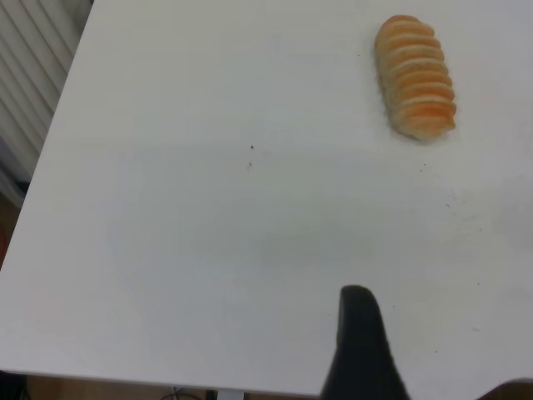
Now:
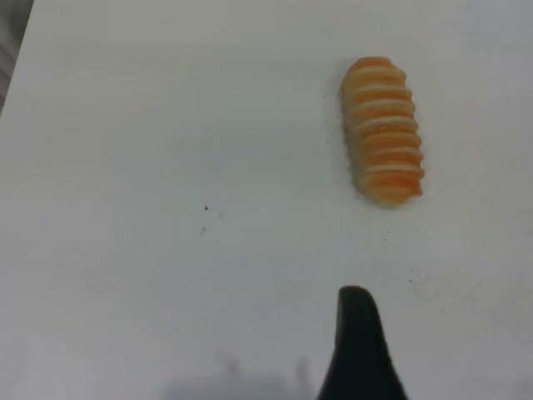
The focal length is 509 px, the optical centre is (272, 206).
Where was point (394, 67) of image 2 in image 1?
[422, 23]
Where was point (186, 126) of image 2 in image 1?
[233, 81]
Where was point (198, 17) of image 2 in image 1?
out of view
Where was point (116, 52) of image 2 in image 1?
[170, 25]
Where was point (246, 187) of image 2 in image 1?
[288, 130]
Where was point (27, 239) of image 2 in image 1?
[91, 174]
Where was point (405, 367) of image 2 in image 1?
[447, 280]
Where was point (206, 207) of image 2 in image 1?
[252, 147]
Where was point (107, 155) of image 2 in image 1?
[163, 105]
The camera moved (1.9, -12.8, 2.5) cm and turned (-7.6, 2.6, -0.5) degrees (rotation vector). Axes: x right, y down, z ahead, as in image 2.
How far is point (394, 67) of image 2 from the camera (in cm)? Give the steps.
Same point in image 1: (422, 23)
Lens distortion: small
With the camera's turn undone = (422, 23) rotated by (7.6, -2.6, 0.5) degrees = (407, -53)
Disparity in y = -53 - 67 = -120 px
Pixels from centre = -53 - 206 = -259 px
Depth = (focal length · move down - pixels from centre · move ahead) / disparity = (509 · (-12.8) - (-259) · 2.5) / (-120) = (-6515.2 - (-647.5)) / (-120) = -5867.7 / (-120) = 48.9 cm
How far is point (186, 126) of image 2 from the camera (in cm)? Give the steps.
Same point in image 1: (233, 81)
Lens distortion: small
With the camera's turn undone = (233, 81) rotated by (7.6, -2.6, 0.5) degrees = (209, 5)
Disparity in y = 5 - 126 = -121 px
Pixels from centre = 5 - 206 = -201 px
Depth = (focal length · move down - pixels from centre · move ahead) / disparity = (509 · (-12.8) - (-201) · 2.5) / (-121) = (-6515.2 - (-502.5)) / (-121) = -6012.7 / (-121) = 49.7 cm
